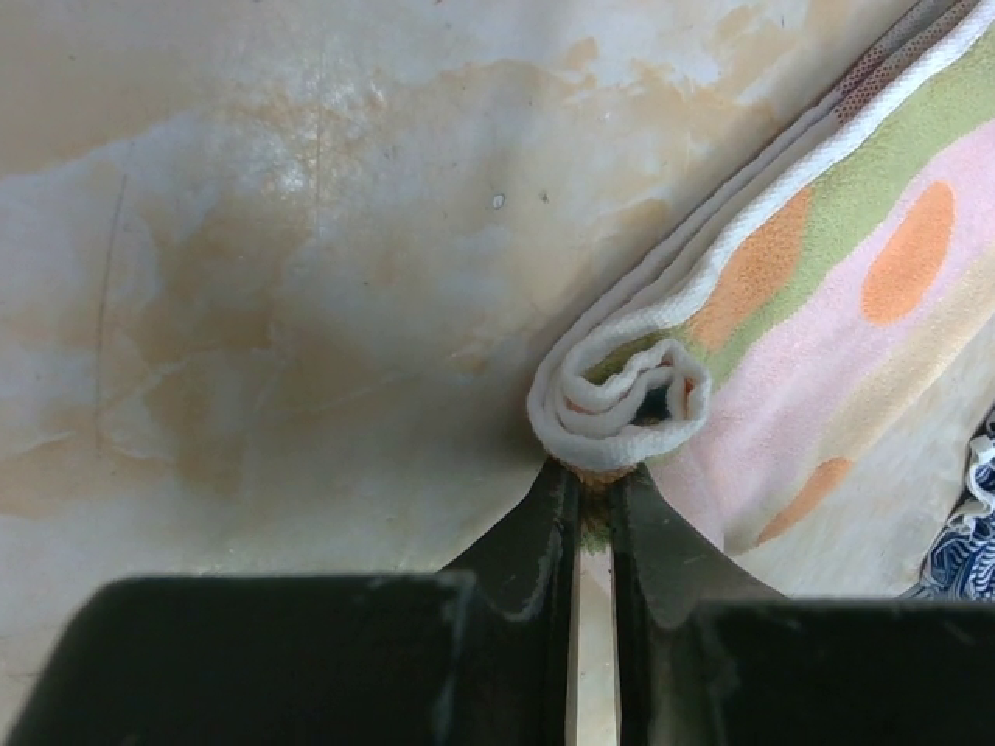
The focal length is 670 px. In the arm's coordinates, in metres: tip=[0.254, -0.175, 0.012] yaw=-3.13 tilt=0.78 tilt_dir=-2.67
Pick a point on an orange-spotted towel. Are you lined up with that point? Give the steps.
Orange-spotted towel: at (801, 306)
Where the gripper would land if it went straight down: (576, 446)
Offset right in the image ≈ 0.071 m
Offset up in the image ≈ 0.015 m
Image right, in the arm's axes = (cos(yaw), sin(yaw)) = (cos(-3.13), sin(-3.13)) = (-1.000, -0.012)
Image up, in the arm's axes = (-sin(yaw), cos(yaw)) = (0.012, -1.000)
Move = offset right * image right + offset up * image up = 0.071 * (-1.000, -0.012) + 0.015 * (0.012, -1.000) = (-0.071, -0.016) m
Target = tip + move = (0.254, -0.175) + (-0.071, -0.016) = (0.183, -0.191) m
Distance to move = sqrt((-0.071)^2 + (-0.016)^2) = 0.073 m
Lined up (within 0.02 m)? 0.073 >= 0.02, so no
